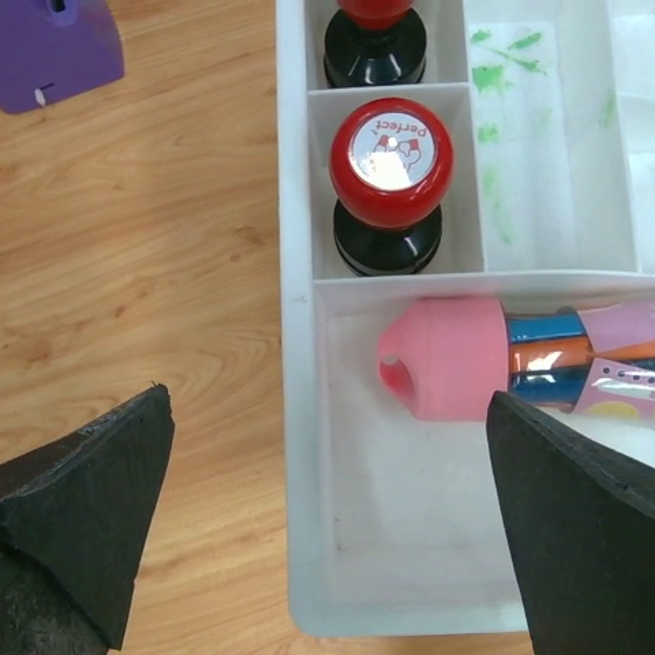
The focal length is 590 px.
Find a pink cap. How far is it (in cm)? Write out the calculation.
Location: (441, 354)
Opposite edges: (378, 362), (507, 358)
Size in the image = √((507 - 378)² + (362 - 358)²) = 129 px
Actual size ≈ 4.3 cm
Depth = focal length × actual size / size in the image = 590 × 4.3 / 129 = 19.7 cm
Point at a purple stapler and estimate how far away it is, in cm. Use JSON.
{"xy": [36, 48], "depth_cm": 42.1}
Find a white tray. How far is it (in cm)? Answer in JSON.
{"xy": [606, 197], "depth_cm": 21.0}
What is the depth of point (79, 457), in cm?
9.7
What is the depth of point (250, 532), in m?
0.418
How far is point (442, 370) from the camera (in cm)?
18.5
